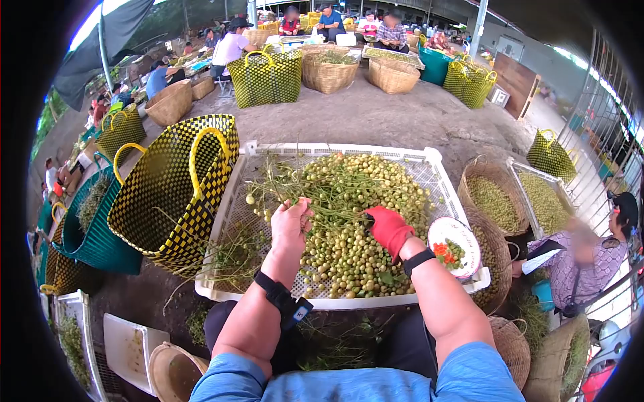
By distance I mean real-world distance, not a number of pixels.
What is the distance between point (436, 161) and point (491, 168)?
2.901 ft

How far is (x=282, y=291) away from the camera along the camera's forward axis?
0.303 meters

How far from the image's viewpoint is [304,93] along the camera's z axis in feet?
6.063

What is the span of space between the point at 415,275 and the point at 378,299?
142 mm

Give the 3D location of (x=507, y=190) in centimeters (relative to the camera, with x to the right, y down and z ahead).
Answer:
(111.3, -13.1, 106.4)

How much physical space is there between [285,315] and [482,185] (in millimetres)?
1250

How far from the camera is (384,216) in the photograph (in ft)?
1.422

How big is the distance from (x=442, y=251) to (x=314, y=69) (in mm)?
1852

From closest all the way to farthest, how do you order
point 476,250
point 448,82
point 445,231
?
point 476,250 → point 445,231 → point 448,82

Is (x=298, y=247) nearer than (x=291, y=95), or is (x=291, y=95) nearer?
(x=298, y=247)

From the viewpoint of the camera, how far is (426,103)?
2.020 meters

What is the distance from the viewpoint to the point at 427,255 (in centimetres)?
37.3

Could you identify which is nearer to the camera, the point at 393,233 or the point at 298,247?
the point at 298,247

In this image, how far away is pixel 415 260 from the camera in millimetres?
372

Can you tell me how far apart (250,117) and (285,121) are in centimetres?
40.4

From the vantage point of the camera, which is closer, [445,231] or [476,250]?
[476,250]

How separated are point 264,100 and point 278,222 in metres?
1.757

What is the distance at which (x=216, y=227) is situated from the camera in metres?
0.519

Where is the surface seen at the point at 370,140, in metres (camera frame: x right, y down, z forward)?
(0.199, -0.505, 1.430)

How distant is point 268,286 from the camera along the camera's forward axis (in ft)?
0.976

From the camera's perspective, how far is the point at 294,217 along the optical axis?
1.213 ft

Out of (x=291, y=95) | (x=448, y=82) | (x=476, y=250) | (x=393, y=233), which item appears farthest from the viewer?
(x=448, y=82)

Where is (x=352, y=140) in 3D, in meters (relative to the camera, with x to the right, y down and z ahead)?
(0.066, -0.479, 1.381)
